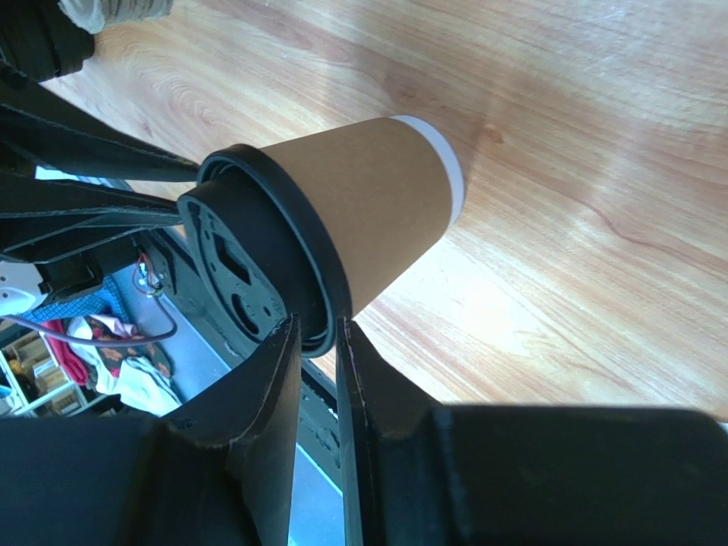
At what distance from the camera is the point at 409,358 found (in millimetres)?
316

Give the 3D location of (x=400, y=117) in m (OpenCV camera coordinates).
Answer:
(0.016, -0.071, 0.223)

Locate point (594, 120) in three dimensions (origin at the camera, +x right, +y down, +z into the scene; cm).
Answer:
(7.7, -5.1, 17.1)

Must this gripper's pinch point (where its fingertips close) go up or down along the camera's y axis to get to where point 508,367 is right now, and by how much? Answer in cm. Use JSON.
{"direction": "down", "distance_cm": 3.1}

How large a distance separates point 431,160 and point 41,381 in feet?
15.465

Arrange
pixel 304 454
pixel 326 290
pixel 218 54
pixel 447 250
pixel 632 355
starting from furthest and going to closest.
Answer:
pixel 304 454
pixel 218 54
pixel 447 250
pixel 632 355
pixel 326 290

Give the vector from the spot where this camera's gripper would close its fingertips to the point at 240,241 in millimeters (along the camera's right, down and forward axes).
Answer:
(-25, -27, 5)

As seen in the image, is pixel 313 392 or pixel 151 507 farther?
pixel 313 392

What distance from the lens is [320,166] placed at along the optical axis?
0.557ft

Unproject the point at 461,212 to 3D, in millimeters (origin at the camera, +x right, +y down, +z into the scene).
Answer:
(44, -28, 230)

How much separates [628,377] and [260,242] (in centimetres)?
15.9

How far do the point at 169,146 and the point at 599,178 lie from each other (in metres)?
0.377

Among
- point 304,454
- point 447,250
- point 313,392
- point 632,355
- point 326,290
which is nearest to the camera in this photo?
point 326,290

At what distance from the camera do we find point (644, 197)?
0.565 feet

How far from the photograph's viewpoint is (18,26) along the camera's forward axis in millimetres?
393

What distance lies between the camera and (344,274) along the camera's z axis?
6.32 inches

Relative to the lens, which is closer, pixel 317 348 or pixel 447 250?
pixel 317 348

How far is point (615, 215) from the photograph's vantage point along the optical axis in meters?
0.181

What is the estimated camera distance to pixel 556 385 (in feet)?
0.781

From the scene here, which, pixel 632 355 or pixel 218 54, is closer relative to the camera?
pixel 632 355

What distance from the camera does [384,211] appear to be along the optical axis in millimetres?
178

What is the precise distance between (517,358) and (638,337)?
6.2cm

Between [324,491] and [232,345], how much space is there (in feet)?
0.639

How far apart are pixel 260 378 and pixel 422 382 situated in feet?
0.774

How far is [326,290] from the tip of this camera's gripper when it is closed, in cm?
1.4

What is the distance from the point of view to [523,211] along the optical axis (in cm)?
20.7

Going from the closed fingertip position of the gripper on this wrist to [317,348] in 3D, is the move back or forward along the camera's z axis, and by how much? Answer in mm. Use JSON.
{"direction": "forward", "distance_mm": 27}
